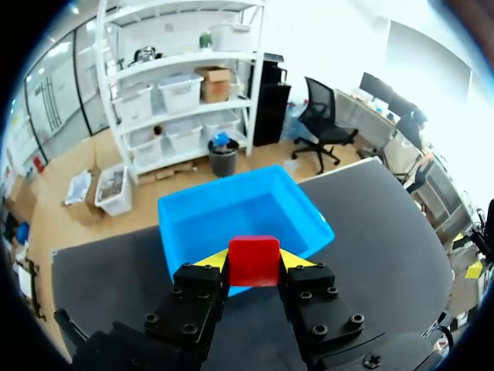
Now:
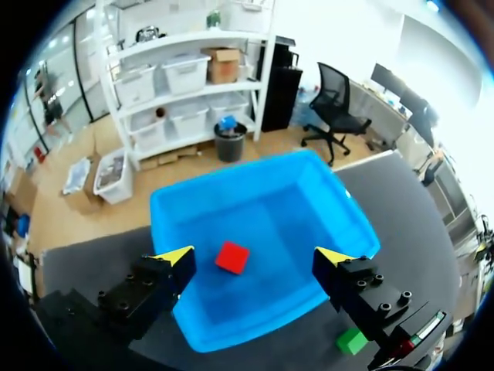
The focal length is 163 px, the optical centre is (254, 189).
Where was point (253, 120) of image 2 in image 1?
[245, 136]
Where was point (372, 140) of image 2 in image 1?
[362, 148]
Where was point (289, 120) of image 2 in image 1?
[279, 134]
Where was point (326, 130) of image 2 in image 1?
[316, 142]
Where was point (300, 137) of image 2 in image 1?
[291, 150]
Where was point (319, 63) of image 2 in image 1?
[306, 78]
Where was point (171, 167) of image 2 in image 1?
[168, 181]
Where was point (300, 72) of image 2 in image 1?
[289, 87]
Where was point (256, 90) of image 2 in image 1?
[247, 107]
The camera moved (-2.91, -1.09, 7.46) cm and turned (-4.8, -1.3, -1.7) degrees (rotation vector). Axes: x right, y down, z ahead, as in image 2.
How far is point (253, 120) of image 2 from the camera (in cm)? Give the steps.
Match in image 1: (245, 136)
Lens distortion: small
With the camera's turn undone = (245, 136) rotated by (4.8, 1.3, 1.7) degrees = (250, 120)
Parallax in x = 250 - 253 = -3 px, too small to triangulate
Depth ≈ 141.6 cm
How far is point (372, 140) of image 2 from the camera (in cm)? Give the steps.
Match in image 1: (362, 148)
Lens distortion: too large to triangulate
Depth ≈ 202.5 cm
